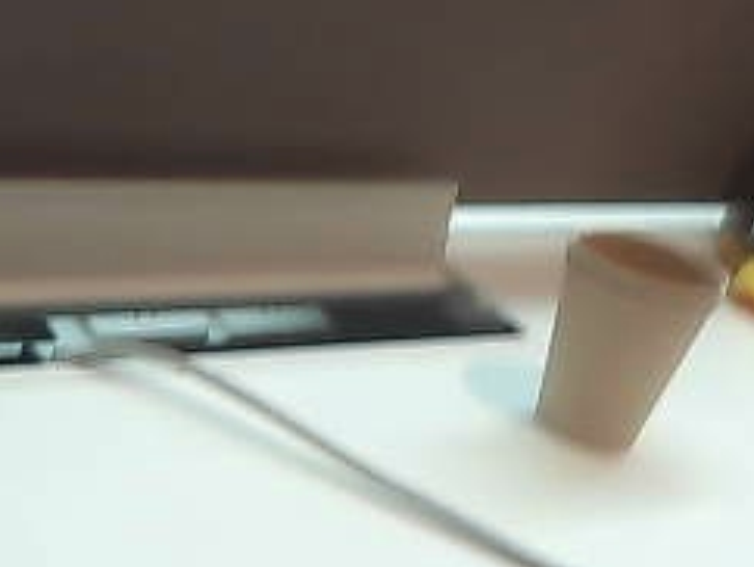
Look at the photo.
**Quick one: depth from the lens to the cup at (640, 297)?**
67 cm

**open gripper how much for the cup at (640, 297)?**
6 cm

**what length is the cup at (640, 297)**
11 cm

